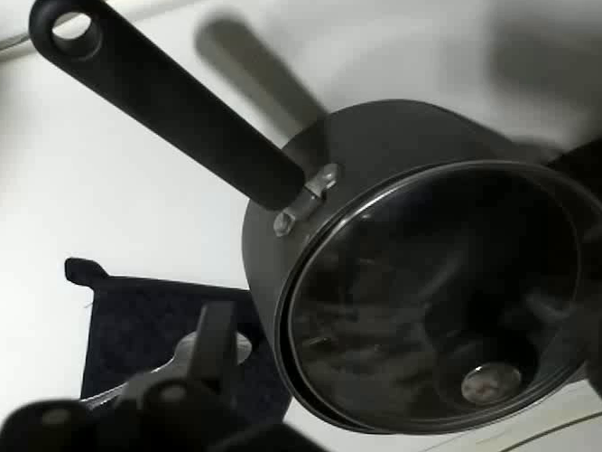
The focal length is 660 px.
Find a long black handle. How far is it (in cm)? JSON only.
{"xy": [171, 102], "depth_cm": 29.7}
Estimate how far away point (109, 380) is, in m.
0.47
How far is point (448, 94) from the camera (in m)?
0.43
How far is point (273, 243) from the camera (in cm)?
37.3
